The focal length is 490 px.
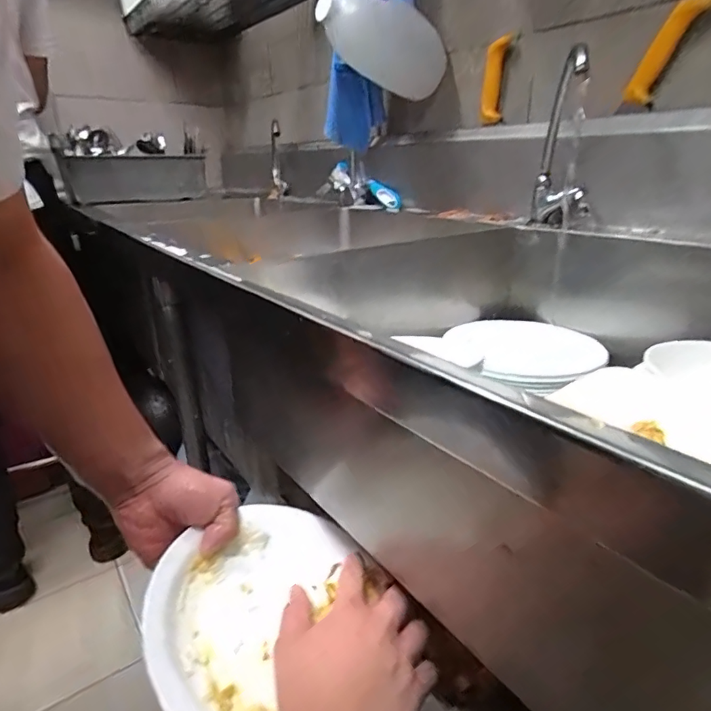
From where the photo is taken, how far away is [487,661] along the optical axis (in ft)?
1.038

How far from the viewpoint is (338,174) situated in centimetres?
128.8

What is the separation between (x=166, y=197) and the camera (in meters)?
1.522

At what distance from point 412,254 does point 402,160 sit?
57.2 cm

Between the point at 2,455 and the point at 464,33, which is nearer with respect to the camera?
the point at 464,33

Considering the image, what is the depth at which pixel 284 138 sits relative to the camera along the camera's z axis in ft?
5.018

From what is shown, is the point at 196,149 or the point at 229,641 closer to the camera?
the point at 229,641

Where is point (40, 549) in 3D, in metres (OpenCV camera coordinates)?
(-0.794, 0.489, 1.232)

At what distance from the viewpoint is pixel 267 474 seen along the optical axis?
727mm

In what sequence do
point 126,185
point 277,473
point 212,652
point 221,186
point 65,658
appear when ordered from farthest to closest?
point 221,186
point 126,185
point 65,658
point 277,473
point 212,652

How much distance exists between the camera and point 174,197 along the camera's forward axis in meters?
1.523

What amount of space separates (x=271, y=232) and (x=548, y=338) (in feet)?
3.341

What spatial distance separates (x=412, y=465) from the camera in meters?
0.428

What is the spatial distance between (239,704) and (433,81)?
3.657ft

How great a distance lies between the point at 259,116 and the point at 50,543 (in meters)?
1.410

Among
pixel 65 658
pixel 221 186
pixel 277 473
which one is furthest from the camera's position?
pixel 221 186

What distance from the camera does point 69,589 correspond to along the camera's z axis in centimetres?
125.3

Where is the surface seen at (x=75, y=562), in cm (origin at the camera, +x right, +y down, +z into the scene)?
(-72.0, 53.1, 125.4)

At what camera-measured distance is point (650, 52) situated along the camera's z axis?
76.4cm

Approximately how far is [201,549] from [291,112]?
56.09 inches

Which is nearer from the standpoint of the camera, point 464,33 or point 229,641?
point 229,641

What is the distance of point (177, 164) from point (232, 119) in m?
0.477

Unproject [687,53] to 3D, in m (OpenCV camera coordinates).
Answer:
(0.548, -0.500, 0.808)
